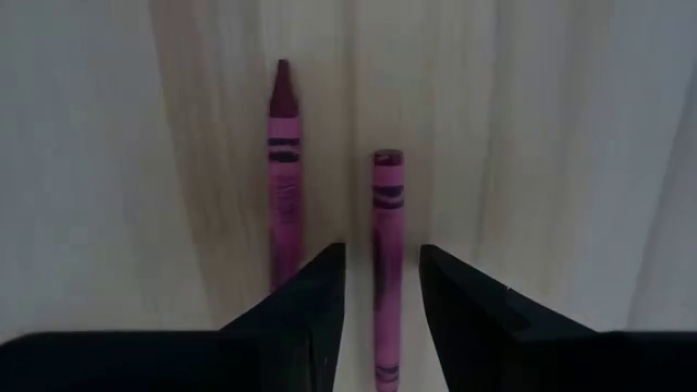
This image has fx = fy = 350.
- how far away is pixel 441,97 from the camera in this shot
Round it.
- Roughly 0.10 m.
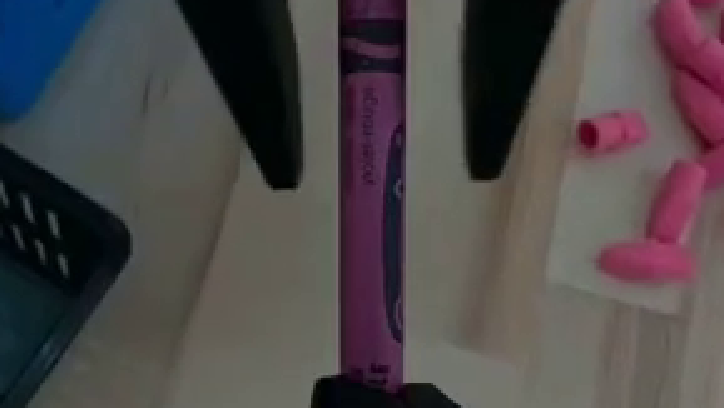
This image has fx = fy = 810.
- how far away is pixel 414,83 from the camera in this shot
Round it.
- Roughly 0.25 m.
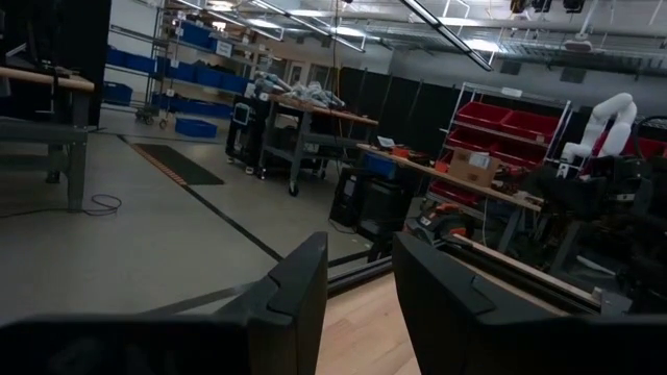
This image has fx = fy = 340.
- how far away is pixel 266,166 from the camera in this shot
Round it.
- Roughly 4.10 m.
